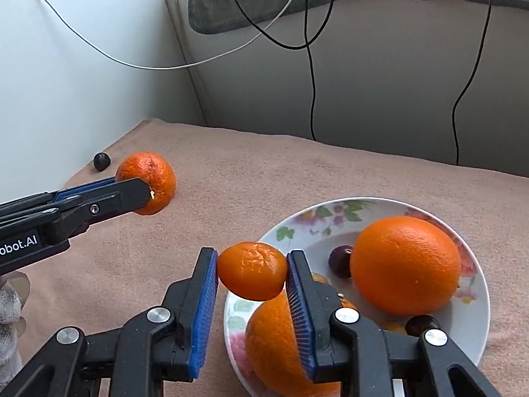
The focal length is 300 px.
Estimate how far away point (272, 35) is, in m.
0.43
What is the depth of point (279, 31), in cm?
42.2
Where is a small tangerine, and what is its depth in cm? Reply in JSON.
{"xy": [252, 270], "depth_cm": 10.5}
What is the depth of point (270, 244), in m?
0.23
